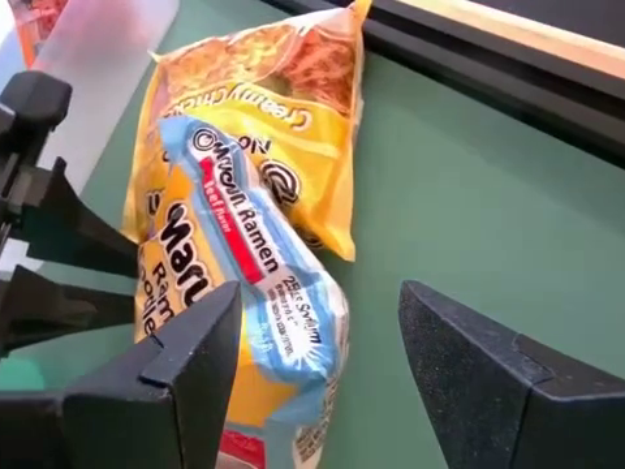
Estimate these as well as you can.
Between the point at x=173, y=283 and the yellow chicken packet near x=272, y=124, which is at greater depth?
The yellow chicken packet near x=272, y=124 sits farther back.
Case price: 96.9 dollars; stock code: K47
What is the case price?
The case price is 96.9 dollars.
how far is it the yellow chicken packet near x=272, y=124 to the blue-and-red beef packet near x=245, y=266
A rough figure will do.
It's about 7 cm.
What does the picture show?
Two packets of instant noodles lie on a green surface, with black gripper fingers around them.
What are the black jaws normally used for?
They are used for gripping and picking up objects.
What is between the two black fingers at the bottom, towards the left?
It is a packet of beef flavor ramen noodles.
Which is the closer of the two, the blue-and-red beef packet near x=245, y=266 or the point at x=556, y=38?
Going with the blue-and-red beef packet near x=245, y=266.
